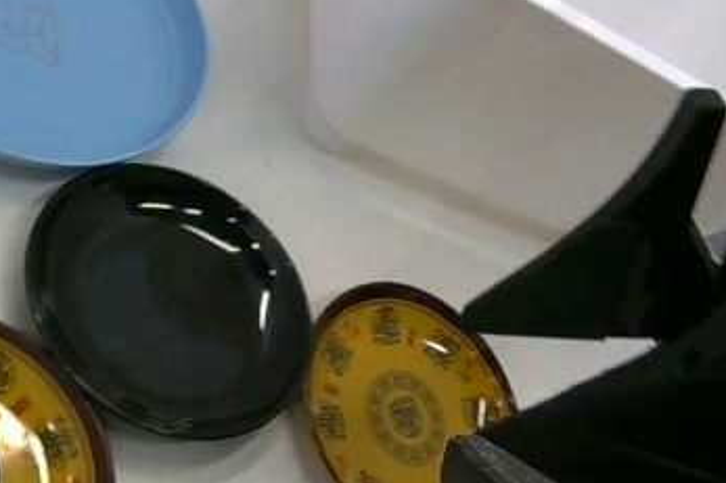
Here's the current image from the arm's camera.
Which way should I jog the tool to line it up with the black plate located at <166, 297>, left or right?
Left
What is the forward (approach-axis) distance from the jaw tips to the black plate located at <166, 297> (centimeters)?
20 cm
